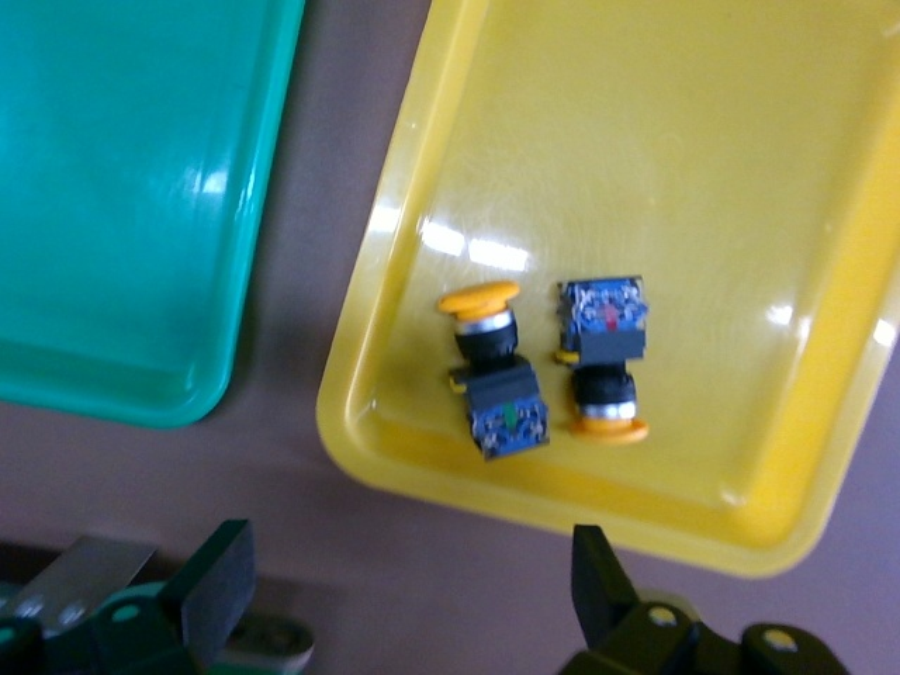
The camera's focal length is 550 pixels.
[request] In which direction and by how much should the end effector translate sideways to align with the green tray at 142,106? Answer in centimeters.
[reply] 13.0 cm to the left
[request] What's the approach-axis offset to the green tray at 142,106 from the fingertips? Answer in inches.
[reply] 4.0 in
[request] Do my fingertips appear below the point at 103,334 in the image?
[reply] yes
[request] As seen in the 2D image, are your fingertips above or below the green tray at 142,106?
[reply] below
